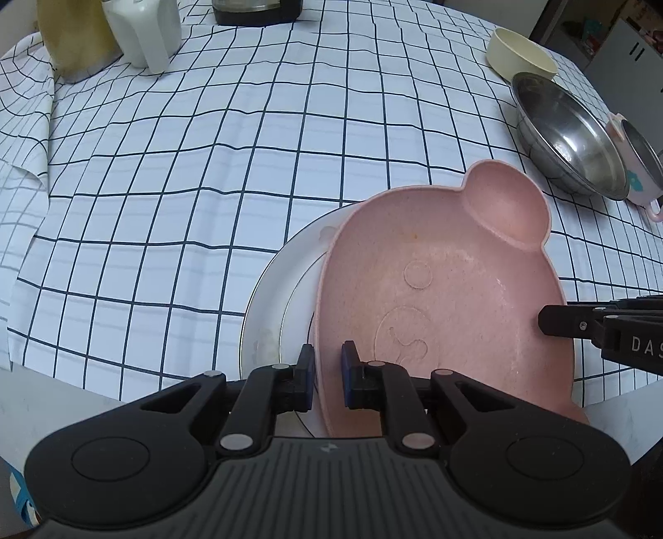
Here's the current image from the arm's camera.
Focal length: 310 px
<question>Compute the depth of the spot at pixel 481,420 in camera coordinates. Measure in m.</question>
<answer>approx. 0.062 m</answer>
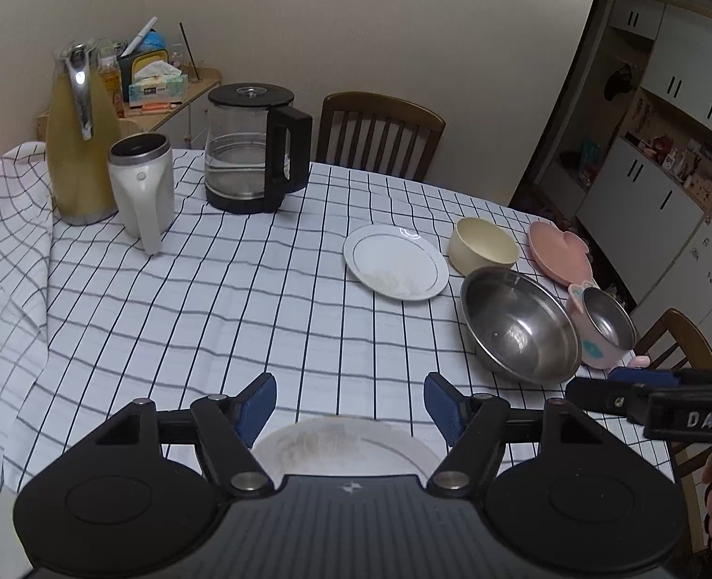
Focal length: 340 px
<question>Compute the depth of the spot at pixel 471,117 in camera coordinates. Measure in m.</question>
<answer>approx. 1.194 m</answer>
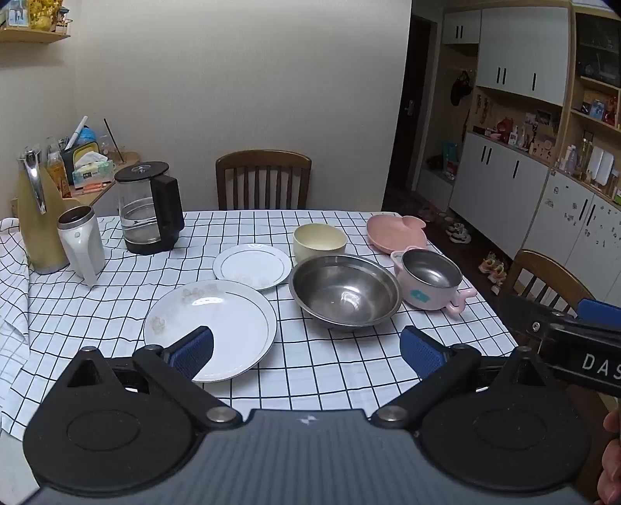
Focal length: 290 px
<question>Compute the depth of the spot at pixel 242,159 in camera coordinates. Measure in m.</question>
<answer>approx. 1.289 m</answer>
